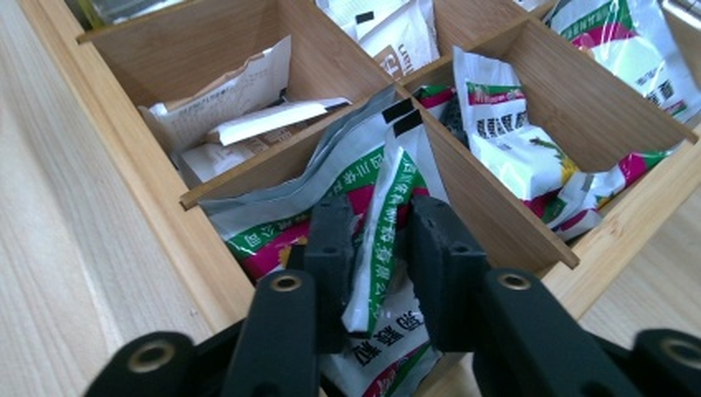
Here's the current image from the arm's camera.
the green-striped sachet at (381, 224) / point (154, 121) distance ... 9 centimeters.
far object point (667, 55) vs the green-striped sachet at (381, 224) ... Point (667, 55).
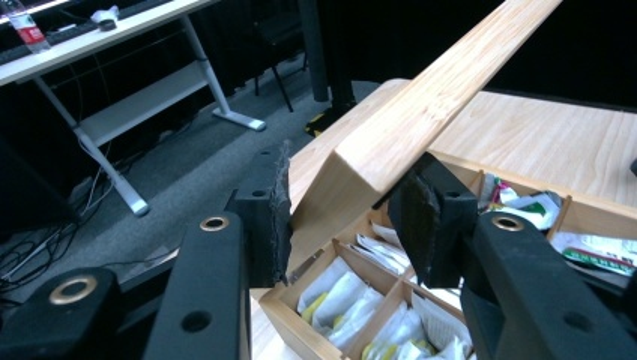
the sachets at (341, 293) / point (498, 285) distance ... 22 centimeters.
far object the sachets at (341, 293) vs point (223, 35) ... Point (223, 35).
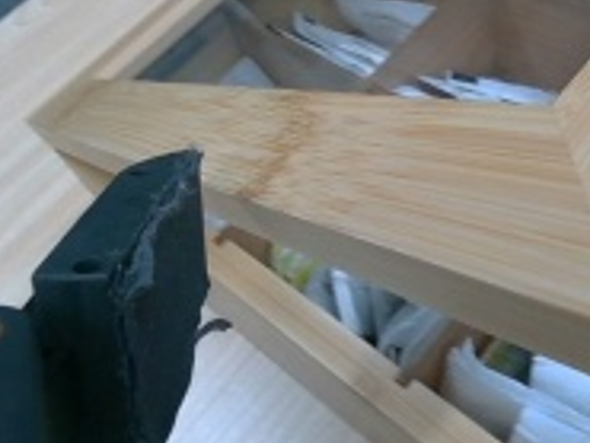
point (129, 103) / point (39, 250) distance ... 13 centimeters.
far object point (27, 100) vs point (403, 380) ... Point (27, 100).
